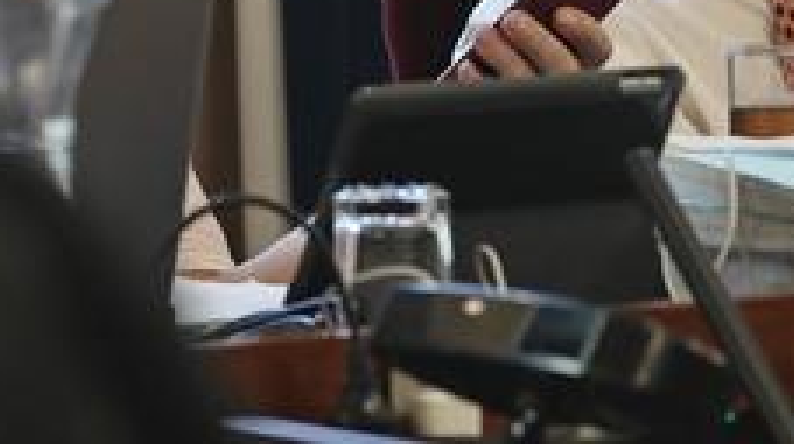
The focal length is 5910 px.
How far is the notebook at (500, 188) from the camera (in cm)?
332.0
